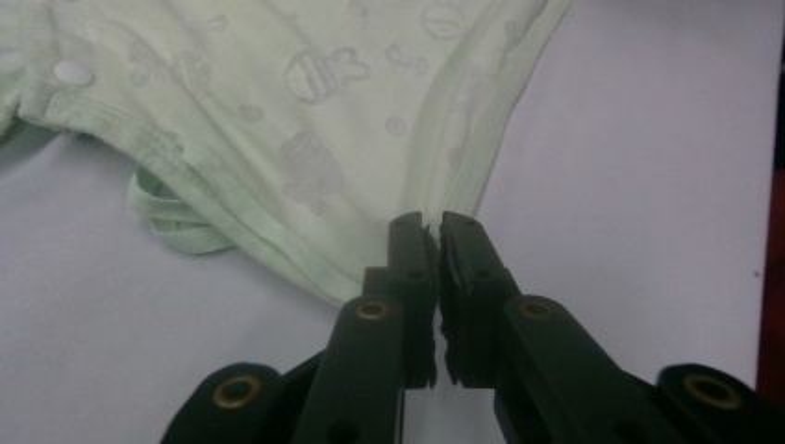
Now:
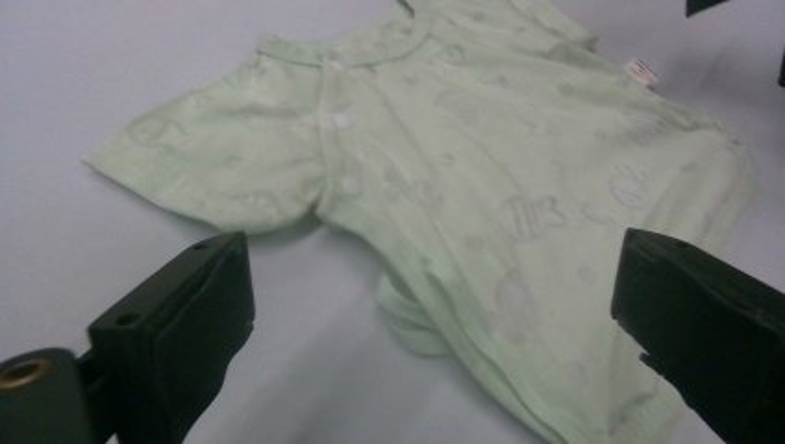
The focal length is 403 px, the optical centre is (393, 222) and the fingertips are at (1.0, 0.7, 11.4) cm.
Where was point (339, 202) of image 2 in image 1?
[56, 96]
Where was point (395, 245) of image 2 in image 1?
[140, 136]
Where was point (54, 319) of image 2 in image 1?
out of view
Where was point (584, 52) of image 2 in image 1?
out of view
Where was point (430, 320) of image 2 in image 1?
[197, 215]
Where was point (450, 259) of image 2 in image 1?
[217, 139]
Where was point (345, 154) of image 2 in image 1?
[63, 34]
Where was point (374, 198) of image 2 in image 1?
[114, 85]
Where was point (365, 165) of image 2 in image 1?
[99, 45]
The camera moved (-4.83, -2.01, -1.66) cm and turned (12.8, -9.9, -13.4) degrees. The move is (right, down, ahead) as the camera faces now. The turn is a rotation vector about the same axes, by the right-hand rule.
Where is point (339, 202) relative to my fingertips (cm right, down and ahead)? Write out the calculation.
Match in image 1: (56, 96)
Lens distortion: small
Without the rotation = (56, 96) rotated by (-12.8, 9.9, 13.4) degrees = (196, 143)
Parallax in x = 196 - 339 = -143 px
Pixels from centre = 196 - 393 = -197 px
Depth = (focal length × move right - pixels from centre × move ahead) / parallax = (403 × (-4.83) - (-197) × (-1.66)) / (-143) = (-1946.49 - 327.02) / (-143) = -2273.51 / (-143) = 15.9 cm
Right of the camera = (x - centre x) × depth / focal length = (339 - 393) × 15.9 / 403 = -2.1 cm
Down from the camera = (y - centre y) × depth / focal length = (202 - 222) × 15.9 / 403 = -0.8 cm
From the fingertips = (right, down, depth) - fingertips = (-2.1, -0.8, 15.9) - (1.0, 0.7, 11.4) = (-3.1, -1.5, 4.5) cm
If I closed now, would that point be between the fingertips? no
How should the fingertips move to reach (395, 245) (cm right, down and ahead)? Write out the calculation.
Match in image 1: (140, 136)
Lens distortion: small
Without the rotation = (140, 136) rotated by (-12.8, 9.9, 13.4) degrees = (248, 188)
Parallax in x = 248 - 395 = -147 px
Pixels from centre = 248 - 393 = -145 px
Depth = (focal length × move right - pixels from centre × move ahead) / parallax = (403 × (-4.83) - (-145) × (-1.66)) / (-147) = (-1946.49 - 240.7) / (-147) = -2187.19 / (-147) = 14.9 cm
Right of the camera = (x - centre x) × depth / focal length = (395 - 393) × 14.9 / 403 = 0.1 cm
Down from the camera = (y - centre y) × depth / focal length = (245 - 222) × 14.9 / 403 = 0.9 cm
From the fingertips = (right, down, depth) - fingertips = (0.1, 0.9, 14.9) - (1.0, 0.7, 11.4) = (-0.9, 0.2, 3.5) cm
If I closed now, would that point be between the fingertips? no
